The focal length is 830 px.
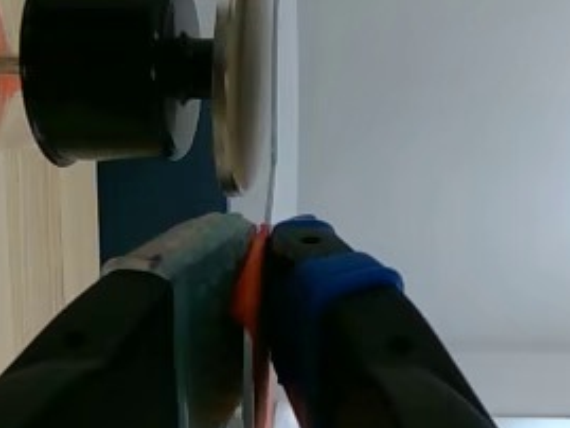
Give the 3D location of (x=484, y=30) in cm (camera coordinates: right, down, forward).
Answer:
(33.8, -31.0, 138.9)

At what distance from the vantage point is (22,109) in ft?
0.560

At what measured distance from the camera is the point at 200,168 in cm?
63.6

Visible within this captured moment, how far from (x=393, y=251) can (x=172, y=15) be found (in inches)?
78.80

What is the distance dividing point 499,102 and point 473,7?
0.266 m

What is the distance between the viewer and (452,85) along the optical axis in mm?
1525

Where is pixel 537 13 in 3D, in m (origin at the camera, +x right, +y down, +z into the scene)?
(0.415, -0.330, 1.343)

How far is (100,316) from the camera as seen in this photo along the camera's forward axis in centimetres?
9.5

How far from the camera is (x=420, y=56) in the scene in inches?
57.68

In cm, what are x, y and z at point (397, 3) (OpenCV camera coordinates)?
(18.4, -34.4, 135.0)

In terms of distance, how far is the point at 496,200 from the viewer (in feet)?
6.114

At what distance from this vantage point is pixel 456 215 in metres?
1.937

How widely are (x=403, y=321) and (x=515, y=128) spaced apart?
1599mm

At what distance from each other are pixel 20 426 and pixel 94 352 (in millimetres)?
15

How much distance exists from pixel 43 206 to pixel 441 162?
1369mm

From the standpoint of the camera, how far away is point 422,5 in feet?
4.428

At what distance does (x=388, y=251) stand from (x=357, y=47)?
31.10 inches

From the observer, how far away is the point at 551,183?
1783 mm
